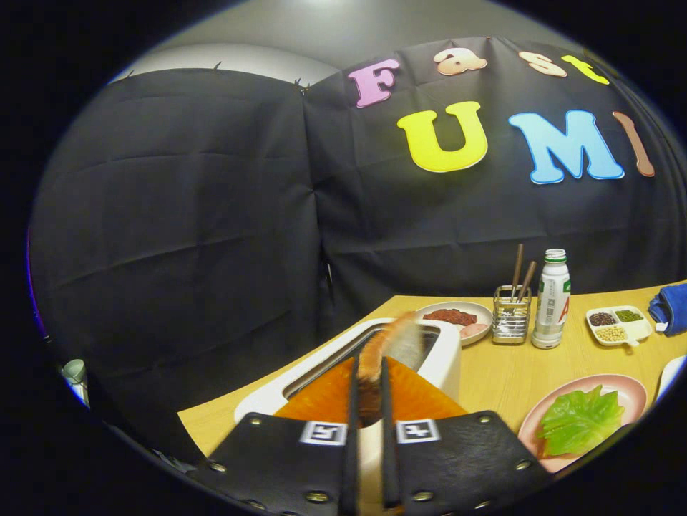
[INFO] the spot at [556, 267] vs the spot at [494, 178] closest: spot at [556, 267]
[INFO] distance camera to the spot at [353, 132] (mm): 923
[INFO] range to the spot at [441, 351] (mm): 174
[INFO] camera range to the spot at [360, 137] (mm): 907
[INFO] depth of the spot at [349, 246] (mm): 1016
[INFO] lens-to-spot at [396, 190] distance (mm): 846
